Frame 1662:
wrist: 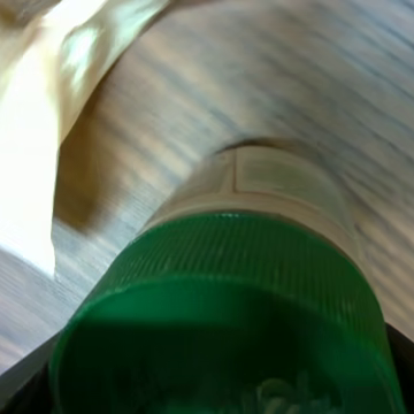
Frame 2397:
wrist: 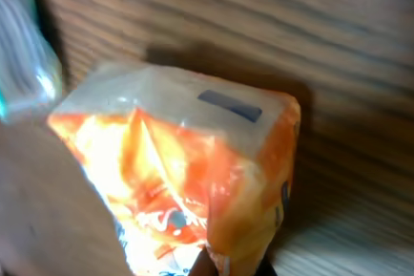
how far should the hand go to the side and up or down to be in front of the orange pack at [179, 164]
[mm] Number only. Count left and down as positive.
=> [12, -43]
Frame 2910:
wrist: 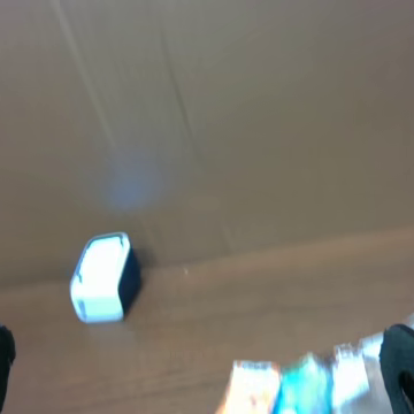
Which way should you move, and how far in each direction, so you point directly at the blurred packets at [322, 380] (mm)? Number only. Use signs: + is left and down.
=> [-109, 218]
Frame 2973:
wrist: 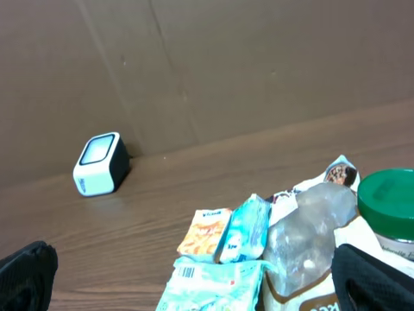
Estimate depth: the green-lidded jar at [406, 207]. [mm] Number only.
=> 210
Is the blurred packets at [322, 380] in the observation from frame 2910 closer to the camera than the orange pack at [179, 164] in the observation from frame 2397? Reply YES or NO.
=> NO
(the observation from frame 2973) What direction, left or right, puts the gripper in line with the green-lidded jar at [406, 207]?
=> right
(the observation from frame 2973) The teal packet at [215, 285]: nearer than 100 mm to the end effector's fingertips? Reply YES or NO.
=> NO
